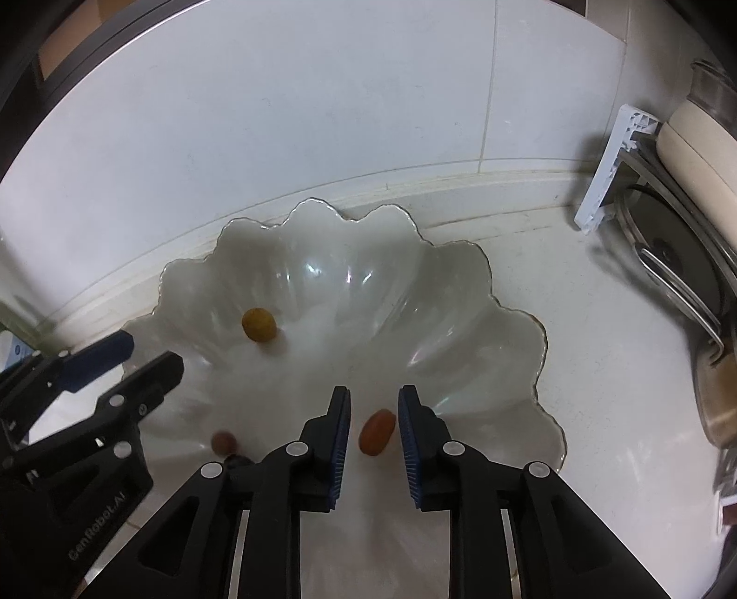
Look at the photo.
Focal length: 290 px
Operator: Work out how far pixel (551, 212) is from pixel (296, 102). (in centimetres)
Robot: 29.5
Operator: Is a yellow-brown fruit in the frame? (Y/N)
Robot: Y.
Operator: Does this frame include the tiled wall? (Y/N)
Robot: Y.
